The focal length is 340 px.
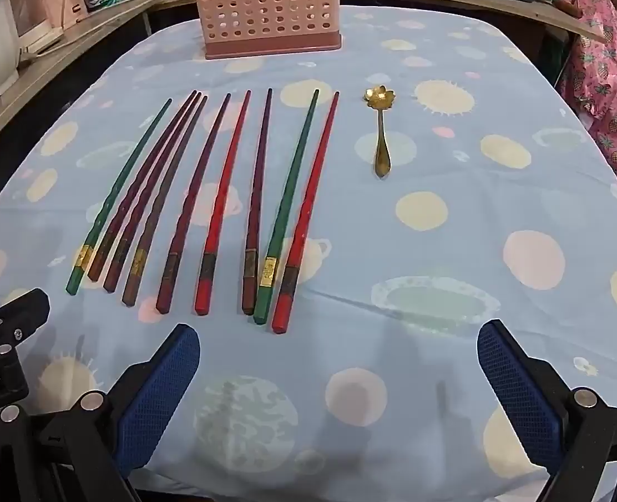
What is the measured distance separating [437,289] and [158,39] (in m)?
0.624

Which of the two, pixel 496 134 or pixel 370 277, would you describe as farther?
pixel 496 134

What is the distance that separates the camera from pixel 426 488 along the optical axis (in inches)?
4.94

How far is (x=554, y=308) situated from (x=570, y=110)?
10.98 inches

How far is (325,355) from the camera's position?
0.562ft

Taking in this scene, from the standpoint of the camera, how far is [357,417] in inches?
5.95

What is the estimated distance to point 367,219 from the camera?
22.0cm

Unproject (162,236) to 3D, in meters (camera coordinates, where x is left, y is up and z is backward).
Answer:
(0.103, 0.009, -0.227)

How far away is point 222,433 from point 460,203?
0.673ft

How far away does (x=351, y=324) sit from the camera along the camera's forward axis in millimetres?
180

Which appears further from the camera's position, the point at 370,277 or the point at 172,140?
the point at 172,140

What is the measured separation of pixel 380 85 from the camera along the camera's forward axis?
0.319 meters

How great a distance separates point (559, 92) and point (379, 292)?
3.084 ft

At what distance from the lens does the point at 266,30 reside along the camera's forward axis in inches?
14.54

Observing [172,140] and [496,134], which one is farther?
[172,140]

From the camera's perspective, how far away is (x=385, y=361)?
0.166m

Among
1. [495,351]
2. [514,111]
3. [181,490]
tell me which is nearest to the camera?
[495,351]

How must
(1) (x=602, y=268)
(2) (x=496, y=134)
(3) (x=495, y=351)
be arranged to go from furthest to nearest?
1. (2) (x=496, y=134)
2. (1) (x=602, y=268)
3. (3) (x=495, y=351)

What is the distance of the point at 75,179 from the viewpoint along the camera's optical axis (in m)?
0.280

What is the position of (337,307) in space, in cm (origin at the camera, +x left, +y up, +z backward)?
(-1.6, -3.1, -18.7)

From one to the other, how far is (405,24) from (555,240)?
1.417 feet

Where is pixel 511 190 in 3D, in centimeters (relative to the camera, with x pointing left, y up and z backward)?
(-15.2, 4.4, -22.3)
